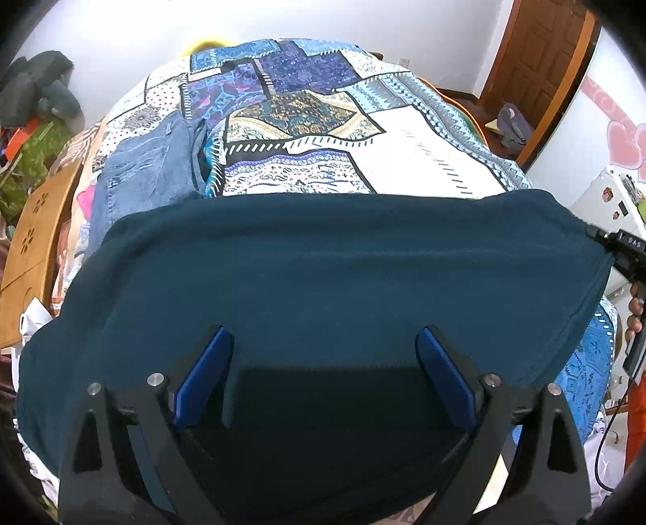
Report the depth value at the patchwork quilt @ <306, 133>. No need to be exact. It's 31 cm away.
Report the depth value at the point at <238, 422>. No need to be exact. It's 10 cm away.
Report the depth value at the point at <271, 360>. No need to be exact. It's 12 cm away.
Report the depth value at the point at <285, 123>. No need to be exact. It's 32 cm away.
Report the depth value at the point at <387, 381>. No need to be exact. It's 11 cm away.
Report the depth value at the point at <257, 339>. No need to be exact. It's 12 cm away.
